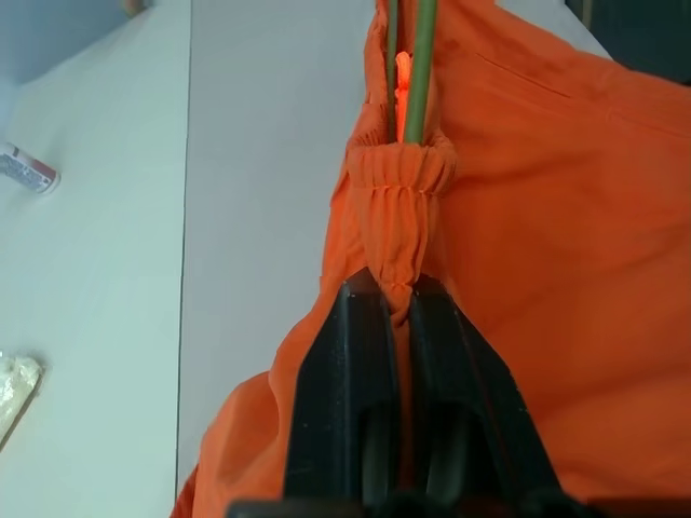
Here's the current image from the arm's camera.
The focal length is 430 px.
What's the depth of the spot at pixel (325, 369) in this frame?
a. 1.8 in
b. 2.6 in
b. 2.6 in
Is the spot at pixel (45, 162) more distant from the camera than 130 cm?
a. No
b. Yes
a. No
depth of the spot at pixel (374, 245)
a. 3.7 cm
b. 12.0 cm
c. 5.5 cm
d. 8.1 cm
d. 8.1 cm
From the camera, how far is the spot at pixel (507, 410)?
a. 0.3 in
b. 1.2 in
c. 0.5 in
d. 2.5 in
d. 2.5 in
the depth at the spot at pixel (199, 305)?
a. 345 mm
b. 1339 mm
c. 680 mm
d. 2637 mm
a. 345 mm
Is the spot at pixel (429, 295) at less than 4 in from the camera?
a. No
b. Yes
b. Yes
